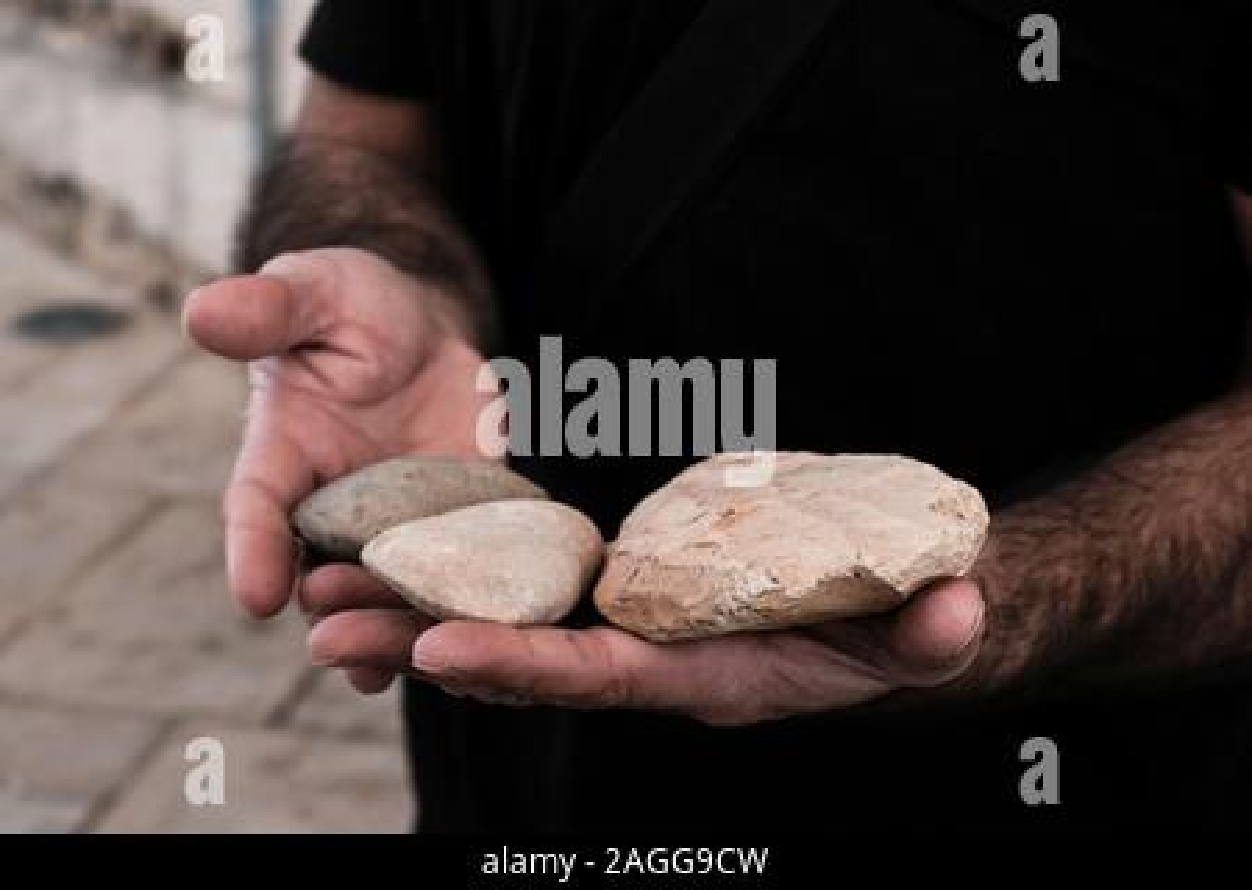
Q1. Looking at this picture, how long is the stone located at (788,546)?
A1. ~11.0 centimetres

Q2. How long is the oval white stone located at (491,560) at its longest point?
A2. ~6.8 centimetres

Q3. Find the depth of the oval white stone located at (491,560).
A3. ~86.4 centimetres

Q4. I need the actual distance from the oval white stone located at (491,560) to the stone located at (788,546), not the on-screen one.
A4. ~9.2 centimetres

Q5. What's the range from the camera to the stone located at (788,546)?
A5. ~82.5 centimetres

